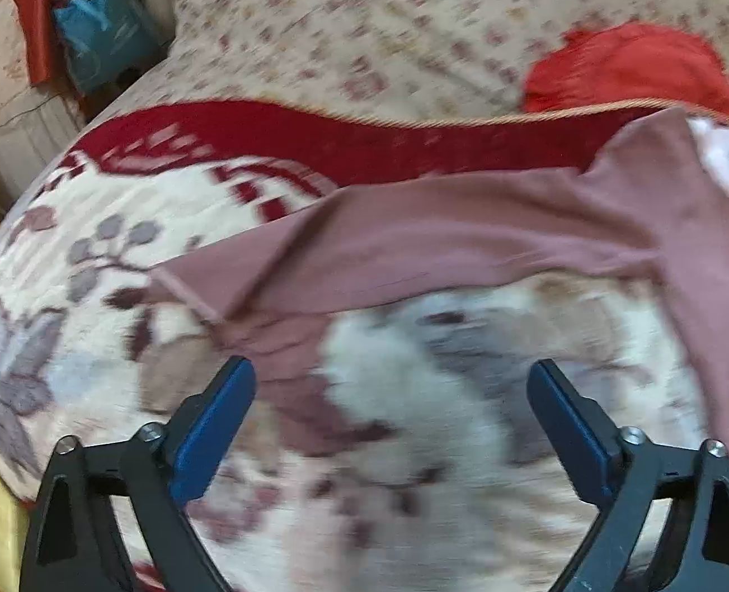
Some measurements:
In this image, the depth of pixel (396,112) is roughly 0.405 m.
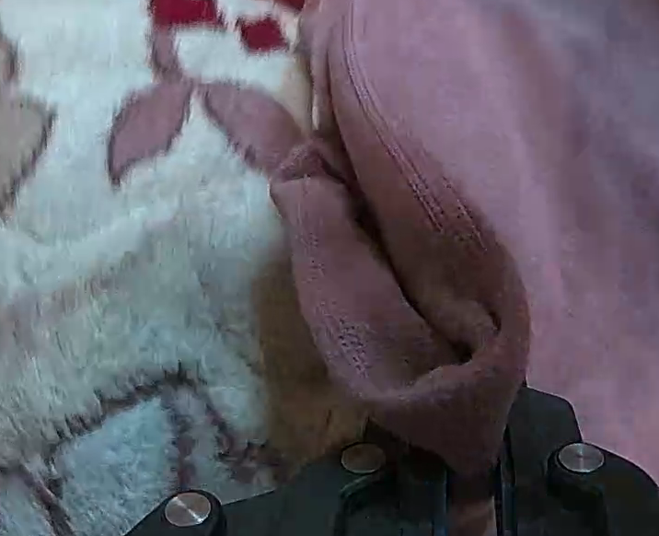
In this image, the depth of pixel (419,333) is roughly 0.096 m.
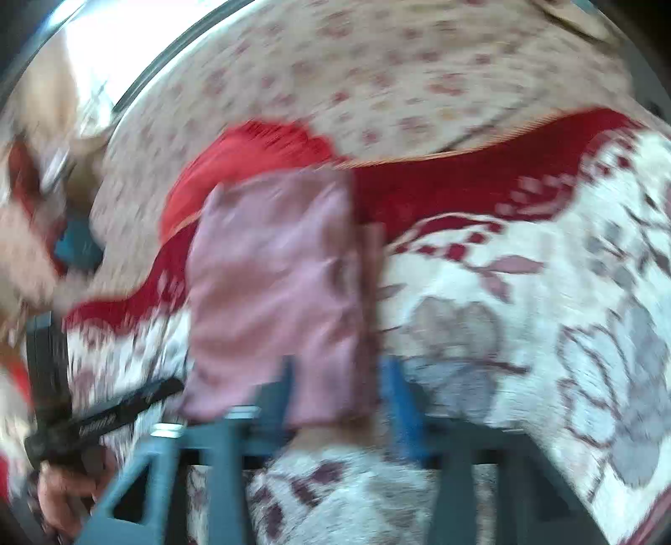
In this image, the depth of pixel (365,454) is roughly 0.138 m.
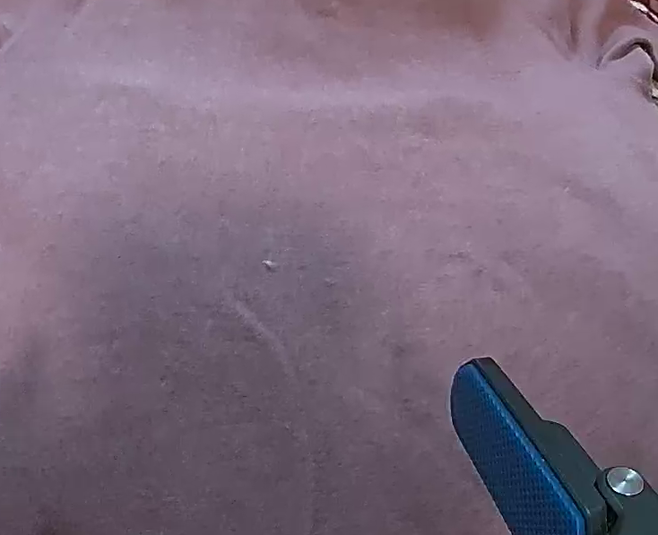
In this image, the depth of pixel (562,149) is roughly 0.248 m.
